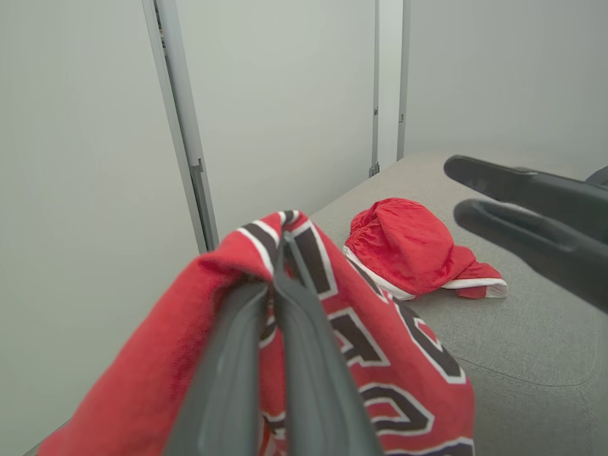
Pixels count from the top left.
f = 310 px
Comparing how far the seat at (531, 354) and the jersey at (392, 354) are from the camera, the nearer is the jersey.
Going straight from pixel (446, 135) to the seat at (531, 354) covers 1.257 metres.
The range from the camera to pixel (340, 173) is 1.388 metres.
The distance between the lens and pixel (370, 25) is 1.331 metres.
